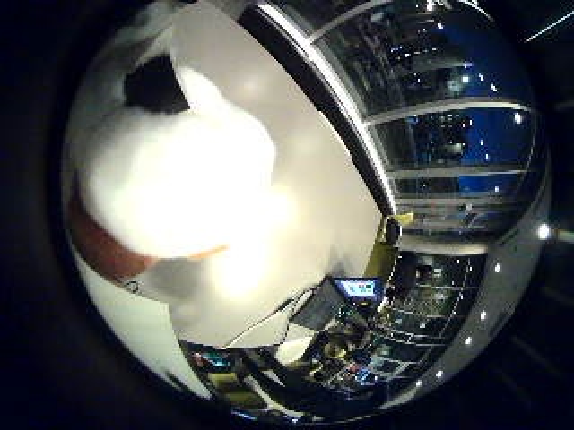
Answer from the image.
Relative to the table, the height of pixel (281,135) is 0 centimeters.
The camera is 33 centimeters above the table.
